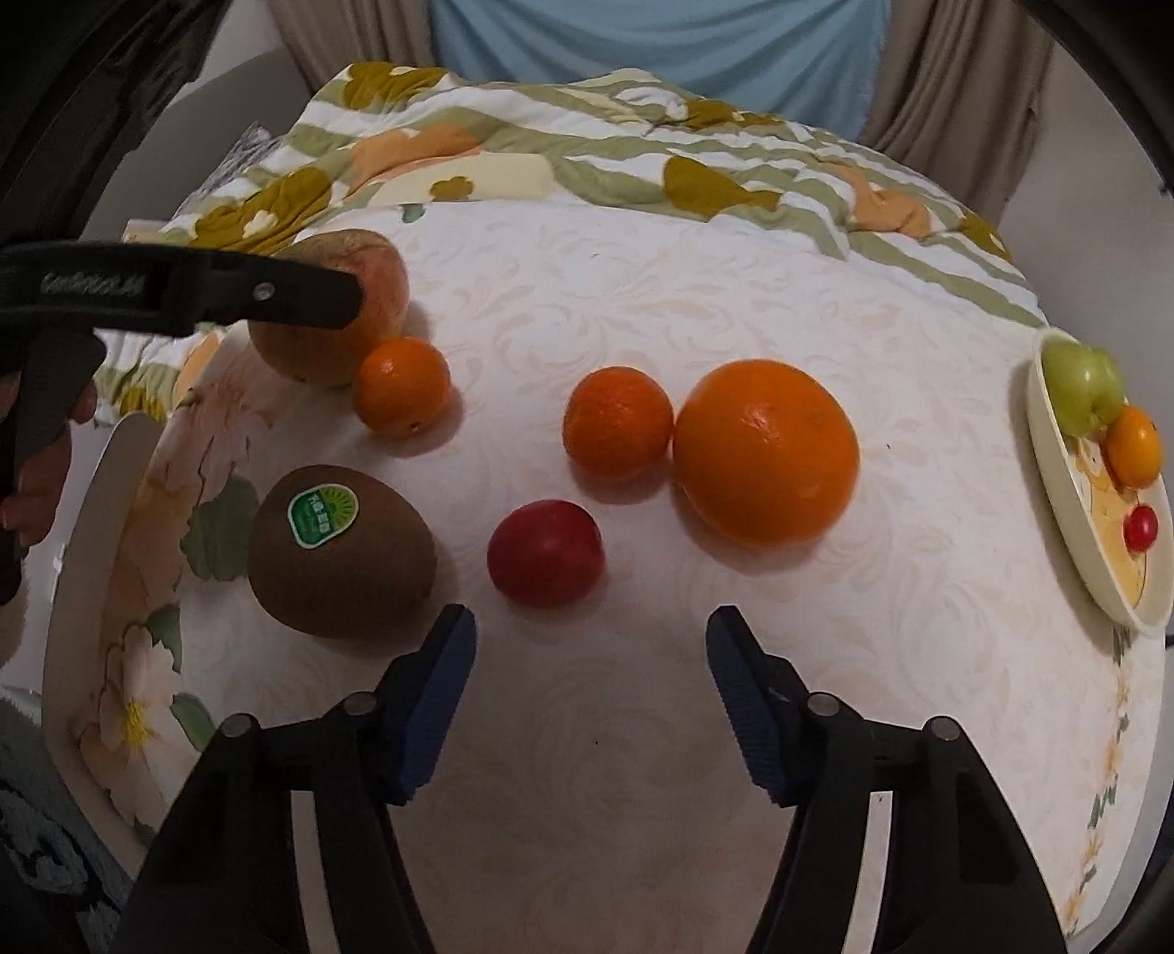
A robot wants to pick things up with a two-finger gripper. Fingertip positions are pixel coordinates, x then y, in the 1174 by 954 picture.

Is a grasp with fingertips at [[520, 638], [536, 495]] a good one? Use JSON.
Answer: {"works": true}

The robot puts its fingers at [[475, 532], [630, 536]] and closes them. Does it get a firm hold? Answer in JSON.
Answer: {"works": true}

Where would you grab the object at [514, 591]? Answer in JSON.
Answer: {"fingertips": [[529, 477], [558, 665]]}

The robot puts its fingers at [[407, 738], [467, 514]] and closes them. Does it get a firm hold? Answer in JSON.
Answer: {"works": false, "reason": "slips"}

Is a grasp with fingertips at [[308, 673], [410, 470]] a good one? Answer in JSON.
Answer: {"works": true}

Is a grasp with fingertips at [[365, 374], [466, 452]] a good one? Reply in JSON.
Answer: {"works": true}

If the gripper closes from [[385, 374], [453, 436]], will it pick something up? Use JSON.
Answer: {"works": true}

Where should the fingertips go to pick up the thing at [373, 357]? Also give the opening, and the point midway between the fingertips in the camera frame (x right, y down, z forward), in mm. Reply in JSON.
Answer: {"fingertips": [[341, 420], [492, 391]], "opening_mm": 63, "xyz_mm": [-65, -36, 157]}

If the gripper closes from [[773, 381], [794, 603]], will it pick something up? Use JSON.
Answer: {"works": true}

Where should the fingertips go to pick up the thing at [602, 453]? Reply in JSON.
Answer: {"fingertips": [[685, 375], [752, 605]]}

